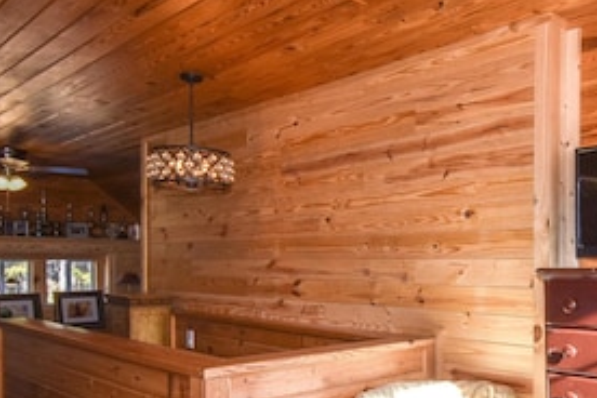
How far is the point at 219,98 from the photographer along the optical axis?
464cm

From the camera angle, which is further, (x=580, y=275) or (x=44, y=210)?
(x=44, y=210)

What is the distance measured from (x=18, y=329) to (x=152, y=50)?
78.2 inches

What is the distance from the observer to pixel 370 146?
372 centimetres

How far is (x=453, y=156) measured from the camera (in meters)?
3.17

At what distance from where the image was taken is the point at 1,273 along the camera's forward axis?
775cm

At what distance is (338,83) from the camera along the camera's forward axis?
4.01m

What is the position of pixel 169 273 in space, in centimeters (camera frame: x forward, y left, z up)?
(582, 108, -68)

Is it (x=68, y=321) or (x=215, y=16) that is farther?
(x=68, y=321)

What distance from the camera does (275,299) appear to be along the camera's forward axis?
4.44 metres

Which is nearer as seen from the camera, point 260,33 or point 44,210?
point 260,33

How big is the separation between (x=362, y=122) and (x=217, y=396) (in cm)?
198

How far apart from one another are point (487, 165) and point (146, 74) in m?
2.20

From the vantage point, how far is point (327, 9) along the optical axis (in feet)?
9.73

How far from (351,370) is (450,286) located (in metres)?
0.73

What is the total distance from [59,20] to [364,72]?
1.54 meters

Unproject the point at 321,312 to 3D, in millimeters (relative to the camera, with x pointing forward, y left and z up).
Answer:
(4007, -159, -734)

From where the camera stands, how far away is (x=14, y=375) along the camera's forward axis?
14.2 ft

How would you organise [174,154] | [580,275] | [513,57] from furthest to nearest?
[174,154] > [513,57] > [580,275]

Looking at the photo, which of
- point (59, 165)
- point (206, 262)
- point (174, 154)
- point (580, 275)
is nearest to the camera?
point (580, 275)

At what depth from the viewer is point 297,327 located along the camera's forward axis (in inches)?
154

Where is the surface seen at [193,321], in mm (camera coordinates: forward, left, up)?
(5126, 787, -981)

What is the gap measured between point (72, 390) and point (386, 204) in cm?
192
